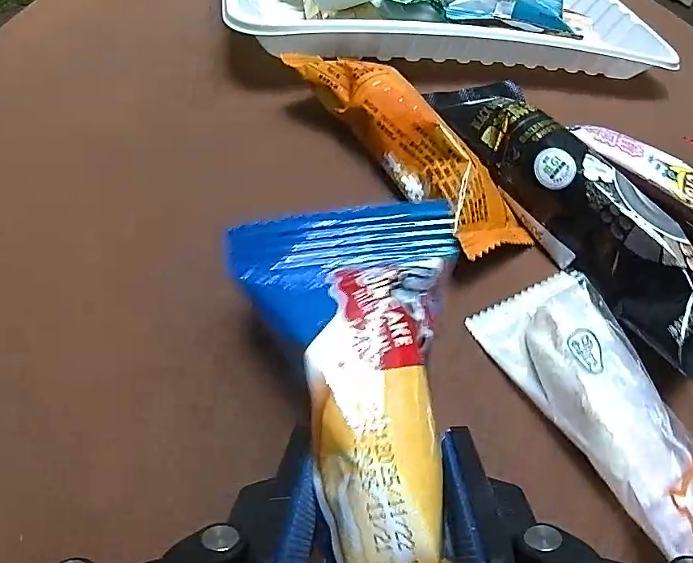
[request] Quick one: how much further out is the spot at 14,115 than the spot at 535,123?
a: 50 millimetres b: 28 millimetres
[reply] a
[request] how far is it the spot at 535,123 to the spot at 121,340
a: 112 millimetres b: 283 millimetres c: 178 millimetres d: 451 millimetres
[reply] c
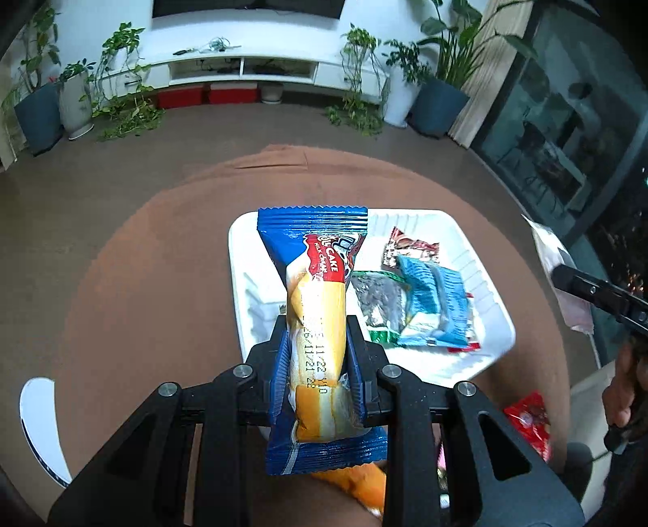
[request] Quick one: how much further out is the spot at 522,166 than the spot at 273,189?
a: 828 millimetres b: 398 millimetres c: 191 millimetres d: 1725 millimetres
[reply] d
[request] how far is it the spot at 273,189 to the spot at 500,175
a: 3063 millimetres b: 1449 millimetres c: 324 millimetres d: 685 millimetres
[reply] a
